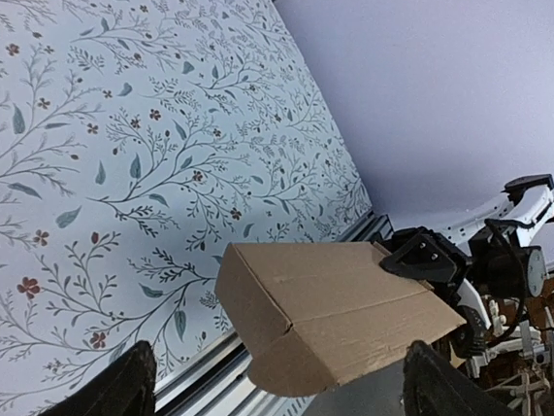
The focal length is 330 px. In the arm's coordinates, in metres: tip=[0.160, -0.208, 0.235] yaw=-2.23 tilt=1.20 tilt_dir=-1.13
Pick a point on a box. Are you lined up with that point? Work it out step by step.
Box: at (322, 319)
Spot straight below the gripper: (70, 346)
Error right in the picture ≈ 0.096 m
Error up in the picture ≈ 0.031 m
Picture right, in the arm's axes = (cos(yaw), sin(yaw)) = (cos(-2.23), sin(-2.23)) = (-0.612, -0.790)
Picture up, in the arm's axes = (-sin(yaw), cos(yaw)) = (0.790, -0.612)
Move = error right × picture right + error up × picture up = 0.096 × (-0.612, -0.790) + 0.031 × (0.790, -0.612) = (-0.034, -0.095) m
New position = tip + move = (0.160, -0.208) + (-0.034, -0.095) = (0.126, -0.303) m
Length of the move = √((-0.034)² + (-0.095)²) = 0.101 m
Lined up (within 0.02 m)? 0.101 ≥ 0.02, so no
